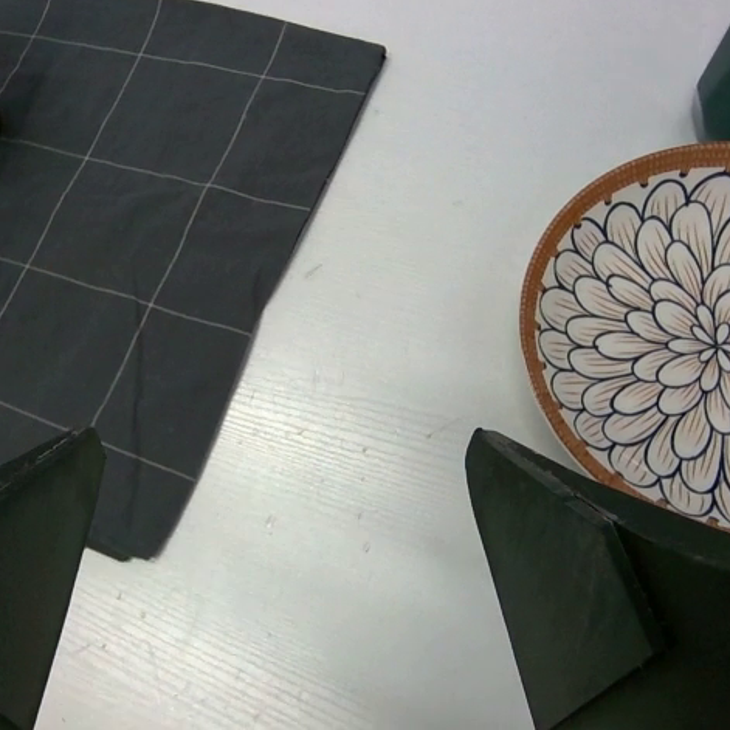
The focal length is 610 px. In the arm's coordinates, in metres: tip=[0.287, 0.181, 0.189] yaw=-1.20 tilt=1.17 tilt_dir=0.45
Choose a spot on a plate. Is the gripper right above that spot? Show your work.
Plate: pixel (673, 335)
Going straight down, the gripper lands at: (346, 501)
Offset right in the image ≈ 0.173 m
Offset up in the image ≈ 0.080 m
Image right, in the arm's axes = (cos(yaw), sin(yaw)) = (cos(-1.20), sin(-1.20)) = (0.362, -0.932)
Image up, in the arm's axes = (-sin(yaw), cos(yaw)) = (0.932, 0.362)
Move = offset right × image right + offset up × image up = 0.173 × (0.362, -0.932) + 0.080 × (0.932, 0.362) = (0.137, -0.132) m
New position = tip + move = (0.287, 0.181) + (0.137, -0.132) = (0.424, 0.049) m
Length of the move = √(0.137² + (-0.132)²) = 0.190 m
Lined up (within 0.02 m)? 0.190 ≥ 0.02, so no
